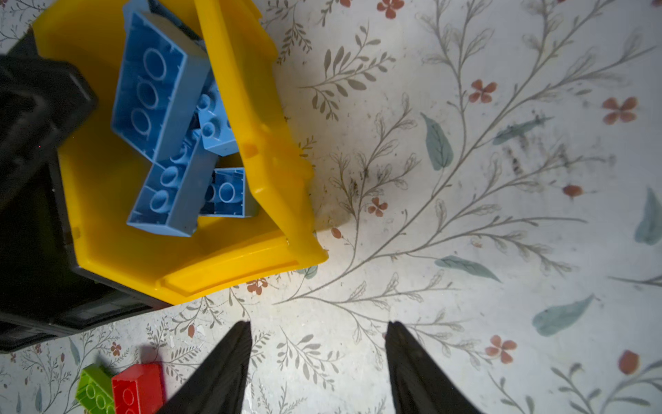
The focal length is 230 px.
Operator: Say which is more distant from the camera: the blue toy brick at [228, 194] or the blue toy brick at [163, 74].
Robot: blue toy brick at [228, 194]
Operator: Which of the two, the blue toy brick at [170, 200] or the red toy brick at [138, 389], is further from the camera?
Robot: red toy brick
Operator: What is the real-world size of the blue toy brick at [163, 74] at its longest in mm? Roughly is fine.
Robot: 67
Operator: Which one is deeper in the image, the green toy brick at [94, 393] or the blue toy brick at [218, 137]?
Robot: green toy brick
